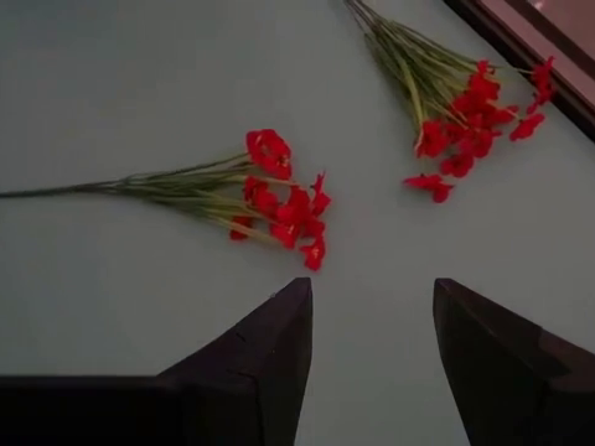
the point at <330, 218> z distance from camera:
14.8 in
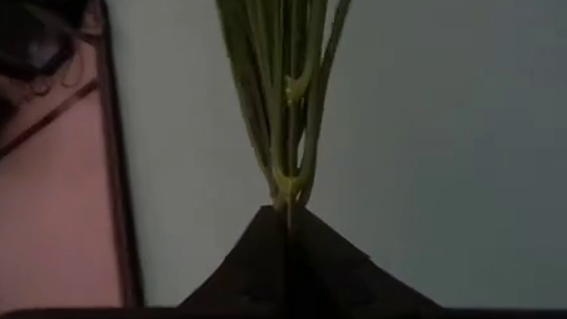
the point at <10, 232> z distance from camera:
86.2 in
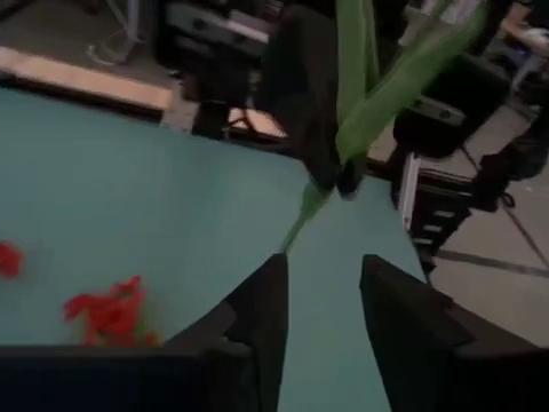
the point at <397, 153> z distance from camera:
28.4 in
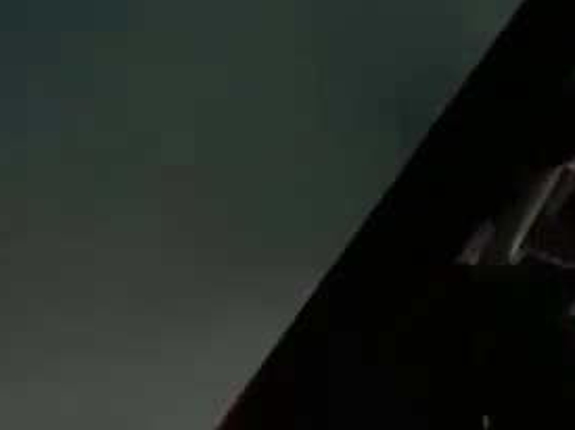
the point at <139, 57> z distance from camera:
3.1 in
